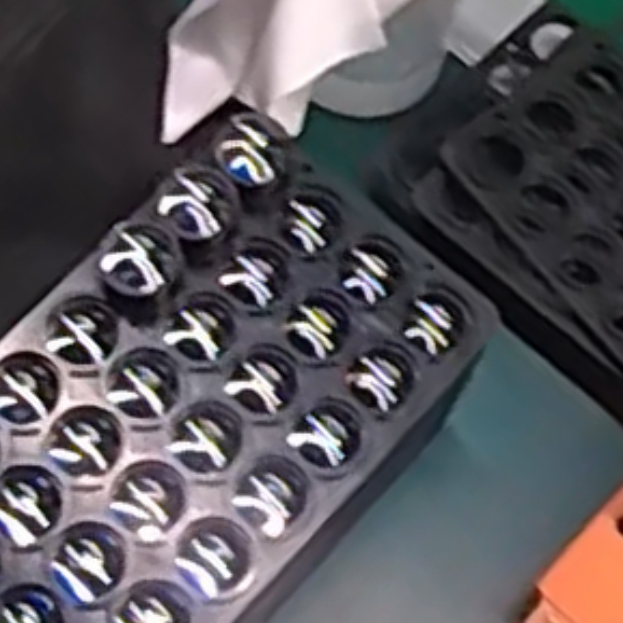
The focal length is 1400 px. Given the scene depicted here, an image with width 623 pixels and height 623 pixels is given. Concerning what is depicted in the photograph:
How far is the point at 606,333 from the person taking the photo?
1.574 ft

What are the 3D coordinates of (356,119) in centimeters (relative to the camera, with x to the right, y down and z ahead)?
(1.6, -6.9, 52.1)

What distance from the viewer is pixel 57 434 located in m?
0.380

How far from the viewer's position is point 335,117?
519mm

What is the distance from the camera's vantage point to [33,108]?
497 millimetres

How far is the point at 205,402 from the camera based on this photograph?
1.276ft

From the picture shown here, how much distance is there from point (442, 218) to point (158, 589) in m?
0.186

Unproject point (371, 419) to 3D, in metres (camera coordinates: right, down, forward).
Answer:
(0.017, 0.030, 0.391)

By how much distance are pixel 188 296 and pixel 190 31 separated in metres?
0.145

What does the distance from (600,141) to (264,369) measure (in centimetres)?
17.0

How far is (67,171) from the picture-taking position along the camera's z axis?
501 millimetres

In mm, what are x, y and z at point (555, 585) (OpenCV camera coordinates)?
(75, 85, 431)

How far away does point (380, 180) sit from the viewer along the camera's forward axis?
1.644 ft

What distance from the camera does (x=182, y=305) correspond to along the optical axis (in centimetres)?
39.9

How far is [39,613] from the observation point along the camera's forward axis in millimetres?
362
